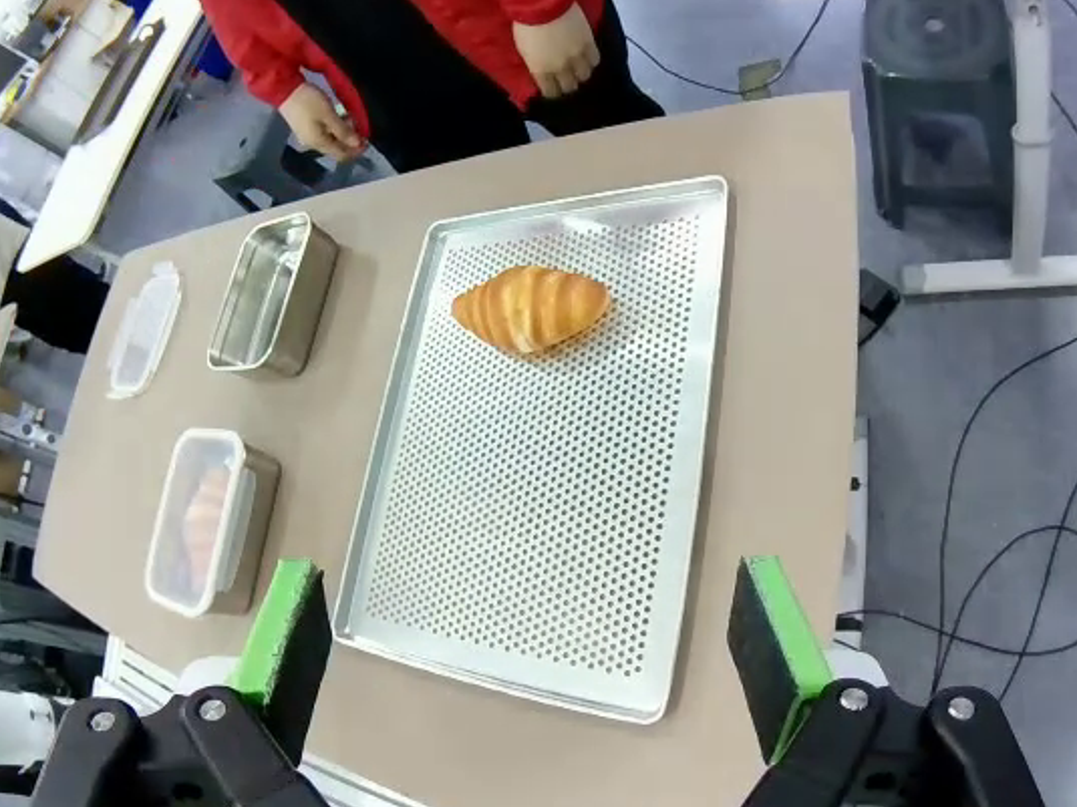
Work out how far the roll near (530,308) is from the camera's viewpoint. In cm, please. Approx. 56.2 centimeters
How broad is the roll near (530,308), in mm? Approx. 72 millimeters
